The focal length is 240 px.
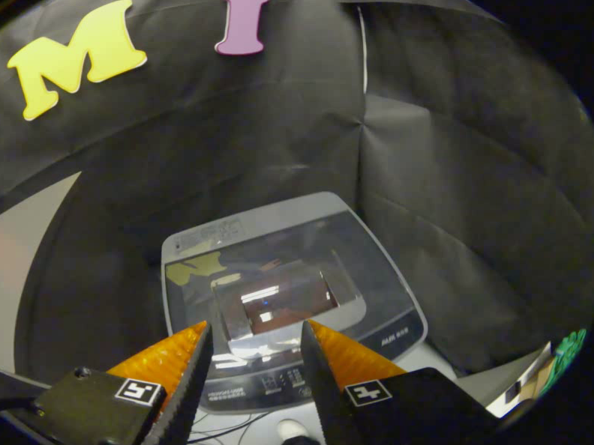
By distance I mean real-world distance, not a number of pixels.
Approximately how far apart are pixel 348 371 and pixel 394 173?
2.380ft

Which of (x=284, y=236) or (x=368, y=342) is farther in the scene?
(x=284, y=236)

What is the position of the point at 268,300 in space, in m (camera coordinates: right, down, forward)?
(-0.039, 0.130, 0.335)

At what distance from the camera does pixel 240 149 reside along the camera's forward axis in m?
0.684

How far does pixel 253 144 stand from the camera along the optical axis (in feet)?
2.270

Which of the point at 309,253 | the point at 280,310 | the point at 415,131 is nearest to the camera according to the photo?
the point at 280,310

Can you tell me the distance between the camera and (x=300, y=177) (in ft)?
2.686

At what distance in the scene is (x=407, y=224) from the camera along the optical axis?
726 mm

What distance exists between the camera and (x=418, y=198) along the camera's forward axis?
663 millimetres

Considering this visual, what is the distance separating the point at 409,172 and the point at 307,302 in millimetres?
551

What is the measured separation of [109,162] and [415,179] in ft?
2.834

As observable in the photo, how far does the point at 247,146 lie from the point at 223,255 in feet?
1.470

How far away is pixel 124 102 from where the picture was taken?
1.291 ft

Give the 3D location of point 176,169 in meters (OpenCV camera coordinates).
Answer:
(-0.340, -0.179, 0.619)

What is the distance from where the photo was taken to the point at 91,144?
1.345ft

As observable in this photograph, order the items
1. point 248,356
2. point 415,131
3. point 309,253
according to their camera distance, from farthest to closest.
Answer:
point 415,131 > point 309,253 > point 248,356

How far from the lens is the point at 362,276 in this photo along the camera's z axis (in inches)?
14.64

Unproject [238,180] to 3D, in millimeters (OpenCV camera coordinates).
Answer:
(-189, -157, 762)

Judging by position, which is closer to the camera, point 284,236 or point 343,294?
point 343,294

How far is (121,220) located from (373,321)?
2.480 feet

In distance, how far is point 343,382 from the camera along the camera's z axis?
0.076 meters

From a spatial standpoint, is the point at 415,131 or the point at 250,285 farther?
the point at 415,131

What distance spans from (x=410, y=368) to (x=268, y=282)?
0.791 meters
